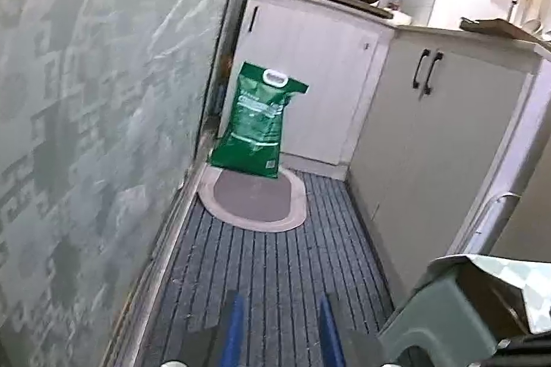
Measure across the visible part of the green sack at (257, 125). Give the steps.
Real span ≈ 42.0 cm
Edge pixels: (242, 172), (276, 71)
Span in pixels = √((276 - 242)² + (172 - 71)²) = 107 px
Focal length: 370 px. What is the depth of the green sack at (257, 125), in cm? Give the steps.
Depth = focal length · real span / span in pixels = 370 · 42.0 / 107 = 145.2 cm
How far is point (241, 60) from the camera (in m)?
1.340
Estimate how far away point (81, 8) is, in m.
0.198
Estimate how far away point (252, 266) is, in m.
0.951
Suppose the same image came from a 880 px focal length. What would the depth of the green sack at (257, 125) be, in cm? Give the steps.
Depth = focal length · real span / span in pixels = 880 · 42.0 / 107 = 345.4 cm
